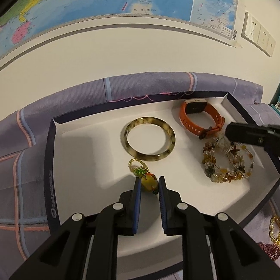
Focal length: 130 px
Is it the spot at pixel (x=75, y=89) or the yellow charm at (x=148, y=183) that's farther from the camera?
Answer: the spot at pixel (x=75, y=89)
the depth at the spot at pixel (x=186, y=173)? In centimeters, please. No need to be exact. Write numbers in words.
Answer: fourteen centimetres
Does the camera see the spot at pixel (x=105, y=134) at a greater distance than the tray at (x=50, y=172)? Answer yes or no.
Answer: yes
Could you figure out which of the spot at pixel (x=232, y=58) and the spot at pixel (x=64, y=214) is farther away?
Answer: the spot at pixel (x=232, y=58)
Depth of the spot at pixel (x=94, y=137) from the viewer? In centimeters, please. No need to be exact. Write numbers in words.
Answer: sixteen centimetres
